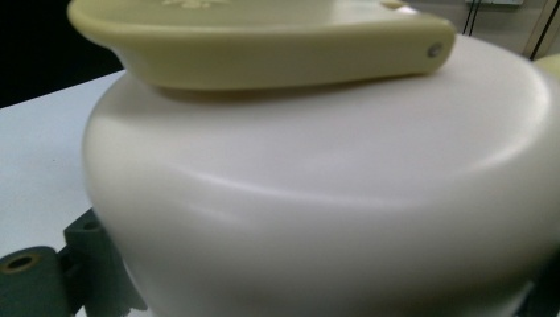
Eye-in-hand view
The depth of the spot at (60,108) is 31.3 centimetres.
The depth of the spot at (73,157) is 23.5 centimetres.
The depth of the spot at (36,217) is 18.3 centimetres.
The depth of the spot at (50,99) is 33.5 centimetres.
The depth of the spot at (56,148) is 24.8 centimetres.
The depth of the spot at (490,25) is 105.5 centimetres.
